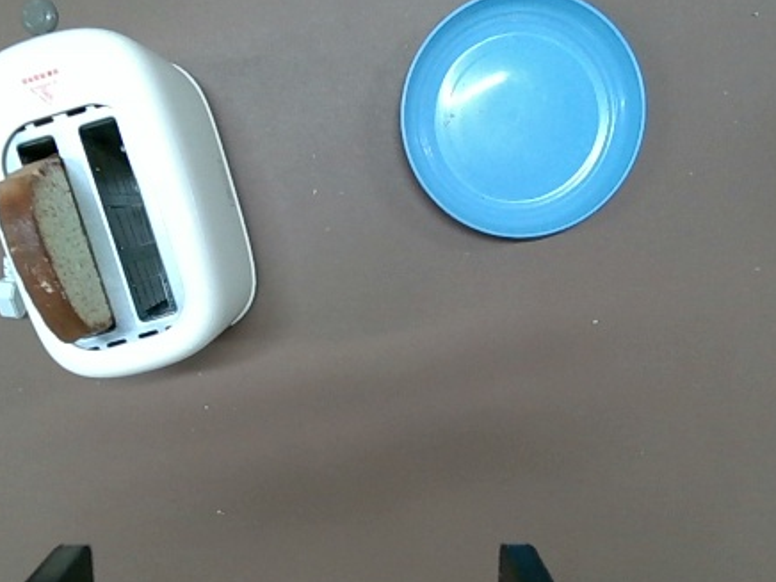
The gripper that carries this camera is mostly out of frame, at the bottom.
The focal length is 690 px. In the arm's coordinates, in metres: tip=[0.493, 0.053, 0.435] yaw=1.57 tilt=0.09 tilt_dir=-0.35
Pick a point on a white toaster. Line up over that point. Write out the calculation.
White toaster: pixel (185, 219)
Spot straight below the gripper: (346, 283)
Gap right in the image: about -0.096 m
Gap up in the image: about 0.066 m
Image right, in the arm's axes = (cos(yaw), sin(yaw)) = (cos(1.57), sin(1.57)) = (0.001, 1.000)
Image up, in the arm's axes = (-sin(yaw), cos(yaw)) = (-1.000, 0.001)
Move = gap right * image right + gap up * image up = -0.096 * (0.001, 1.000) + 0.066 * (-1.000, 0.001) = (-0.066, -0.096) m
Goal = tip + move = (0.493, 0.053) + (-0.066, -0.096) = (0.427, -0.043) m
Distance to move = sqrt((-0.066)^2 + (-0.096)^2) = 0.116 m
Lined up already (within 0.02 m)? 0.116 >= 0.02, so no
